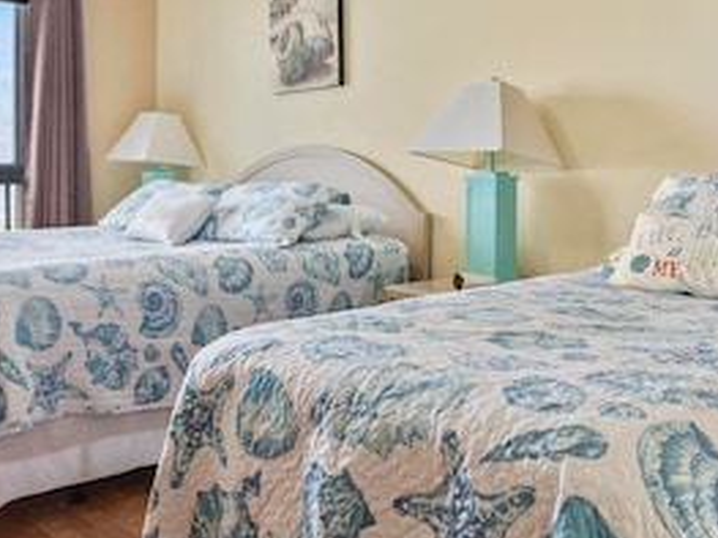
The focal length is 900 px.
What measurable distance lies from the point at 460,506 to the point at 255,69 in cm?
372

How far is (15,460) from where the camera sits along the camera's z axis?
262 centimetres

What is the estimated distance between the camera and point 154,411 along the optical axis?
295 centimetres

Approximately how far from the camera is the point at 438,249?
3841 millimetres

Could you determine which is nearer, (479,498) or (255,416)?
(479,498)

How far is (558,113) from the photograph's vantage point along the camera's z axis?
3.41 m

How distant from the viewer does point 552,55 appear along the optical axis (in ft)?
11.2

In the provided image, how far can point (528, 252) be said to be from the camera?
3535 mm

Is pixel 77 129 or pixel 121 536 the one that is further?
pixel 77 129

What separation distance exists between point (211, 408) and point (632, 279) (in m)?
1.29

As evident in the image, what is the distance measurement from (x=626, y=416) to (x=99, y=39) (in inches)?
179

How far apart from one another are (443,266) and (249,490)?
235cm

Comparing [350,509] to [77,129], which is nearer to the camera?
[350,509]

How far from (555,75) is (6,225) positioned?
3222 millimetres

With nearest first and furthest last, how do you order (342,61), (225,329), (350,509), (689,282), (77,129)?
(350,509) → (689,282) → (225,329) → (342,61) → (77,129)

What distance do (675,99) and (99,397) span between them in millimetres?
2111

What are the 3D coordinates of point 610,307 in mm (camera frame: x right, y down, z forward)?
(581, 86, 2219)

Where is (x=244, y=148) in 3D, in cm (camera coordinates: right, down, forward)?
(-63, -65, 479)

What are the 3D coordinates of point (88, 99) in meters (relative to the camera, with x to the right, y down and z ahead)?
(-1.58, -0.99, 5.05)

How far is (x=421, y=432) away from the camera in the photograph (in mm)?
1348

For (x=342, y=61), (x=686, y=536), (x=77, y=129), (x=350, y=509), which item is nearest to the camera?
(x=686, y=536)

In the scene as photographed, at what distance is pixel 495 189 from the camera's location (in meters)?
3.23

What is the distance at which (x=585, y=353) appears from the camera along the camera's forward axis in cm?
167
